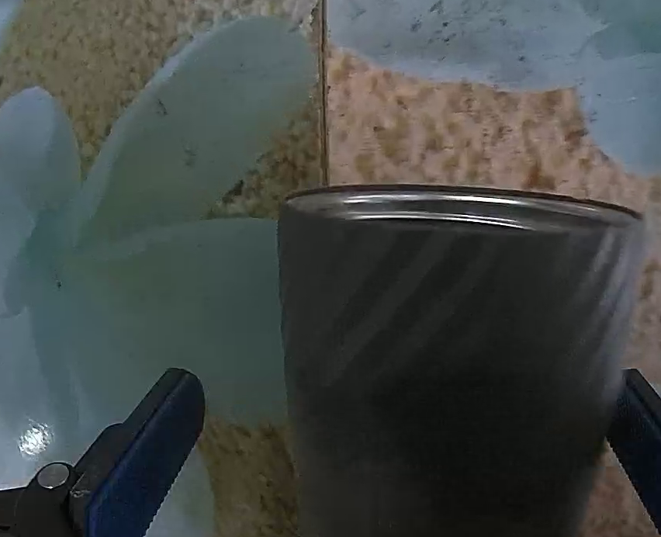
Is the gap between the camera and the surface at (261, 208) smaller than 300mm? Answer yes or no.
Yes.
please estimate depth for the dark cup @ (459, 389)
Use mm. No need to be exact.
About 84mm.
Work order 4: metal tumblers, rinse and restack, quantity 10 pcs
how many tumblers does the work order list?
10 pcs
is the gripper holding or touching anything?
The right finger looks to be at the side of a dark metallic cup, but a firm grip isn't clear.
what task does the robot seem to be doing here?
It seems to be picking up or placing a cup.
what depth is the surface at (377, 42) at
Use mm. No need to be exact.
About 132mm.
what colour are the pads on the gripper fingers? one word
Blue
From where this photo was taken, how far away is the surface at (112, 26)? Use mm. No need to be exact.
About 138mm.
